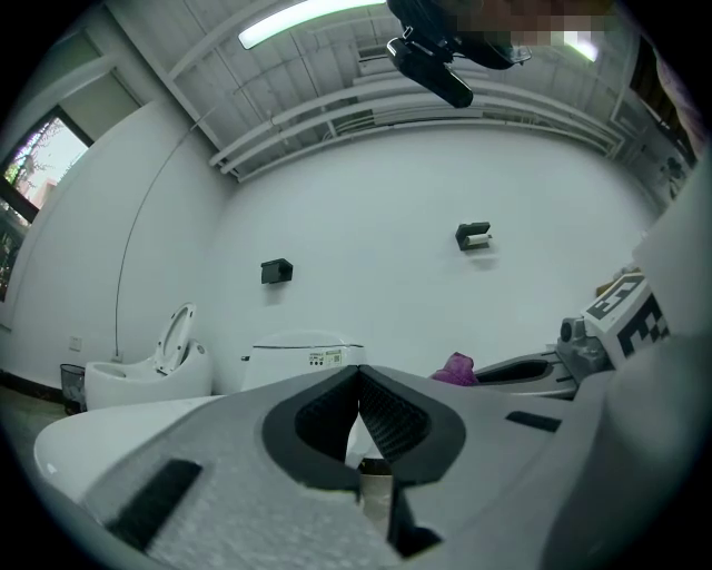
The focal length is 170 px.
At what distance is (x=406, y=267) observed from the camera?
0.831 meters

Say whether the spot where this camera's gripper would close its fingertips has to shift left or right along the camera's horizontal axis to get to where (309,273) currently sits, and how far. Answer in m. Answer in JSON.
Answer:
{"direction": "left", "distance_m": 0.276}

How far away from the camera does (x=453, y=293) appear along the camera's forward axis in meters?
0.729

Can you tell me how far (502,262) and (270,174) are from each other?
7.556 ft

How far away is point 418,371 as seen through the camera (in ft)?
2.133

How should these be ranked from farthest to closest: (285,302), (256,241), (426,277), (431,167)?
(256,241) → (431,167) → (285,302) → (426,277)

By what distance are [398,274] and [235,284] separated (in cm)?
116.8

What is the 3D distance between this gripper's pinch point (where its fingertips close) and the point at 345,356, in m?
0.349

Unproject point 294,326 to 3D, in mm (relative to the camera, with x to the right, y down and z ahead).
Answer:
(-334, 234, 875)

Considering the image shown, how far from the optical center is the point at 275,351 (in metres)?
0.501

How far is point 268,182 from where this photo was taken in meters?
1.563

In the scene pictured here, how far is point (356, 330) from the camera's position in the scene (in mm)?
787

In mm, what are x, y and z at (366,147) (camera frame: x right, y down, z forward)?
(109, -1304, 1337)

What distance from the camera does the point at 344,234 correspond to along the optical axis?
39.57 inches

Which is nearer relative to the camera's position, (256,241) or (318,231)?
(318,231)

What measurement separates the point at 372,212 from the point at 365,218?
2.62 inches

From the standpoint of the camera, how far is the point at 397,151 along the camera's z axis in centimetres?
120.6

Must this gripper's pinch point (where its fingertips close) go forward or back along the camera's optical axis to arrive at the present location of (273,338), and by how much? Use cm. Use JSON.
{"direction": "forward", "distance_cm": 41.4}

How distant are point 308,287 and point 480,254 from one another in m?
0.954

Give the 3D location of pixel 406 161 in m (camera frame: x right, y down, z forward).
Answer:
(0.409, -0.974, 1.132)

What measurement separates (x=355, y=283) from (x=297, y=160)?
168.5cm

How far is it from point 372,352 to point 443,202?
0.970 metres

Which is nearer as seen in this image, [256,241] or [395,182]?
[395,182]

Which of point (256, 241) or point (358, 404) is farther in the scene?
point (256, 241)

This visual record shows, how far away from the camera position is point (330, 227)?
41.55 inches

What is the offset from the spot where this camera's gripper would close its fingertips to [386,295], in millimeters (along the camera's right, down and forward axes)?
(145, 3, 698)

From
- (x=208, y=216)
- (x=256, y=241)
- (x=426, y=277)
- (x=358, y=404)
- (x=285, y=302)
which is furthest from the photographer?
(x=208, y=216)
